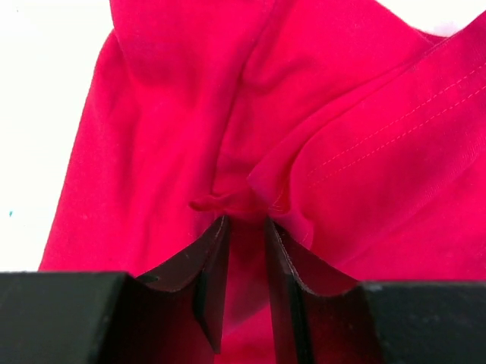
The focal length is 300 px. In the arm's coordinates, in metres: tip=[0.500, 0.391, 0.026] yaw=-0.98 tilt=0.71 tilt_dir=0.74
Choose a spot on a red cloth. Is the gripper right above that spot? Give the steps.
Red cloth: at (320, 115)
Where the gripper would land: (246, 221)
Offset right in the image ≈ 0.035 m
Offset up in the image ≈ 0.051 m
Image right, in the arm's axes = (cos(yaw), sin(yaw)) = (cos(-0.98), sin(-0.98)) = (0.557, -0.830)
Image up, in the arm's axes = (-sin(yaw), cos(yaw)) = (0.830, 0.557)
Move = offset right × image right + offset up × image up = 0.035 × (0.557, -0.830) + 0.051 × (0.830, 0.557) = (0.062, -0.001) m
New position = tip + move = (0.500, 0.391) + (0.062, -0.001) = (0.562, 0.390) m
Distance to move = √(0.062² + (-0.001)²) = 0.062 m
Lined up (within 0.02 m)? 0.062 ≥ 0.02, so no
